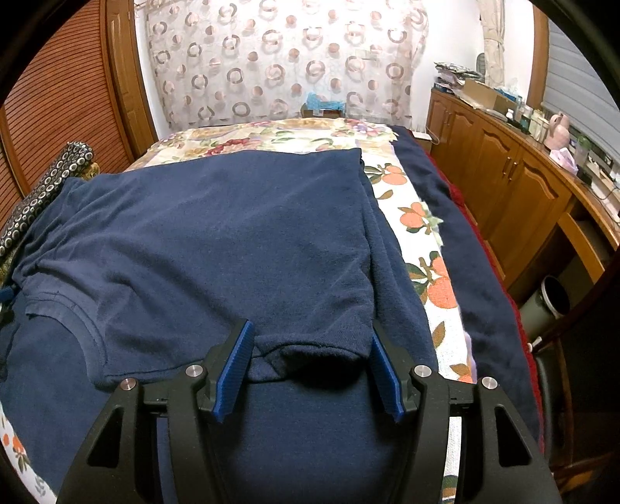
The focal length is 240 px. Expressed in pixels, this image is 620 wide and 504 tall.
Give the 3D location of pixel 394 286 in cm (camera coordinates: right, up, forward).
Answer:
(4.8, -1.2, 12.7)

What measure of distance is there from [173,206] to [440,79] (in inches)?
81.92

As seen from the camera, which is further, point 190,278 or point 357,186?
point 357,186

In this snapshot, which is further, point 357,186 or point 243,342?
point 357,186

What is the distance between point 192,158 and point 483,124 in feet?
5.060

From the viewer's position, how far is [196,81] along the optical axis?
138.5 centimetres

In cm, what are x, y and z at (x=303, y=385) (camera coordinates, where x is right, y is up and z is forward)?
(-0.2, -5.6, 10.2)

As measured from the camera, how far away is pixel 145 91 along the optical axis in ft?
4.294

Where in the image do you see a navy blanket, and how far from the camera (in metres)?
[476, 271], 0.464 metres

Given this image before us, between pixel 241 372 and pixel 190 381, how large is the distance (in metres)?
0.027

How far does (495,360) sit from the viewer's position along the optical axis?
32.5cm

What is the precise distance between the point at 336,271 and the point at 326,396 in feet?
0.233

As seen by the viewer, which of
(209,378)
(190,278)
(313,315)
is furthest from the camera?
(190,278)

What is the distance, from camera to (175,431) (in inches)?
1.81

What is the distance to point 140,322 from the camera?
0.127 meters

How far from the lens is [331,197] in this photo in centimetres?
18.6

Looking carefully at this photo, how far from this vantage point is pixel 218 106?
1587 mm

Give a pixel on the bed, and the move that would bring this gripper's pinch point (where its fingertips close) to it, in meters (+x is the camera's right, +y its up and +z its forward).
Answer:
(419, 229), offset (0.088, 0.065, 0.047)

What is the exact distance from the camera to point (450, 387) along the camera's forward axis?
67mm
